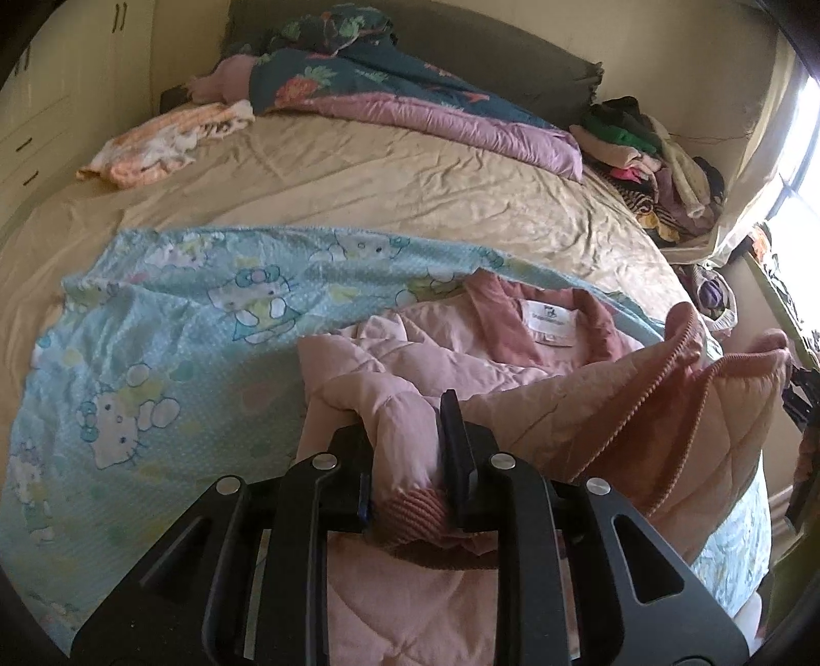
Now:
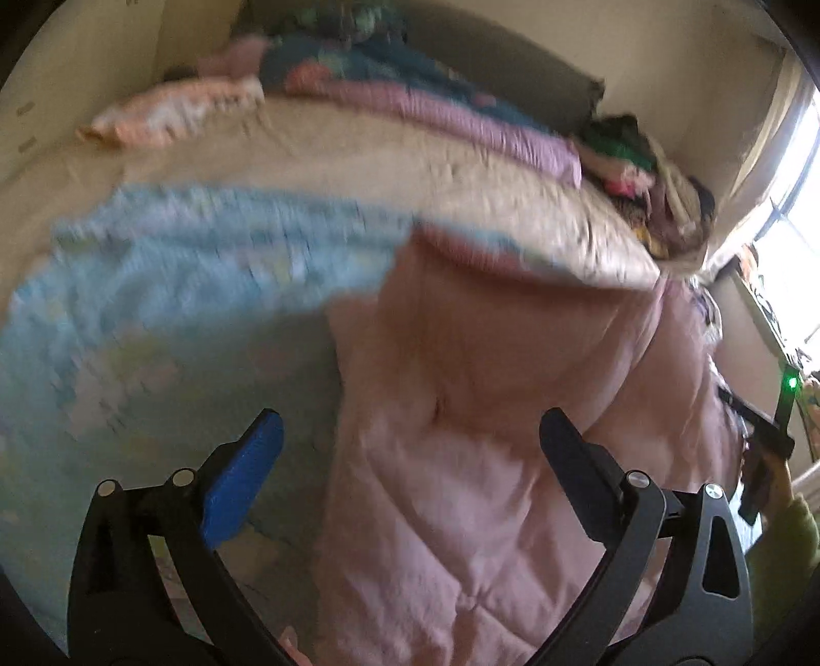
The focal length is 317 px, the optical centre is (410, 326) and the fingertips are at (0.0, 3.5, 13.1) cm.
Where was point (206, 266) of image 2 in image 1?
[197, 308]
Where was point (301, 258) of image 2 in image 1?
[280, 294]
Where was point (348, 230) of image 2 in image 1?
[327, 258]
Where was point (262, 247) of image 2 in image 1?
[246, 286]
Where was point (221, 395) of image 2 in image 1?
[215, 428]
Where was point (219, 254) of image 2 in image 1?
[209, 296]
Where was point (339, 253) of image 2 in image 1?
[316, 285]
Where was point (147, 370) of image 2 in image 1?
[154, 407]
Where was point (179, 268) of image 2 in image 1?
[174, 313]
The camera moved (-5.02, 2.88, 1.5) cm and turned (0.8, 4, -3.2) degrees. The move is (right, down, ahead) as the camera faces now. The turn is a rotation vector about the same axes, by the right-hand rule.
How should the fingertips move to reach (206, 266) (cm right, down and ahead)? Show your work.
In image 1: (197, 308)
Lens distortion: too large to triangulate
Estimated depth ~ 24.2 cm
Right of the camera ~ -18.6 cm
Down from the camera ~ -5.5 cm
From the fingertips = (right, down, depth) - fingertips = (-18.6, -5.5, 24.2) - (0.0, 3.5, 13.1) = (-18.6, -9.0, 11.1) cm
Would closing now pinch that exact spot? no
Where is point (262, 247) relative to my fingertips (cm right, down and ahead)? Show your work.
In image 1: (246, 286)
Lens distortion: too large to triangulate
Estimated depth ~ 28.2 cm
Right of the camera ~ -14.6 cm
Down from the camera ~ -7.8 cm
From the fingertips = (right, down, depth) - fingertips = (-14.6, -7.8, 28.2) - (0.0, 3.5, 13.1) = (-14.6, -11.3, 15.1) cm
Would closing now pinch that exact spot? no
